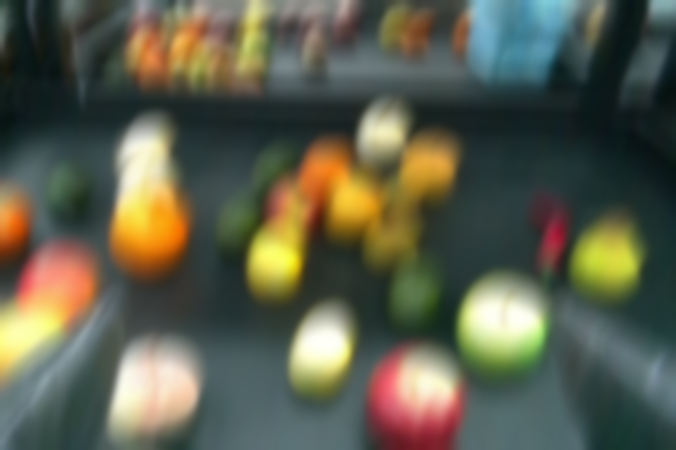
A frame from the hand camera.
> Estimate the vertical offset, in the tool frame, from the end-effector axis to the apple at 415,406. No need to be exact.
Down by 28 centimetres.
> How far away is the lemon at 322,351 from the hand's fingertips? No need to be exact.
Approximately 42 centimetres.
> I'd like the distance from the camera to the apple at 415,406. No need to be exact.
Approximately 42 centimetres.
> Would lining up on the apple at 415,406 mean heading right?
Yep.
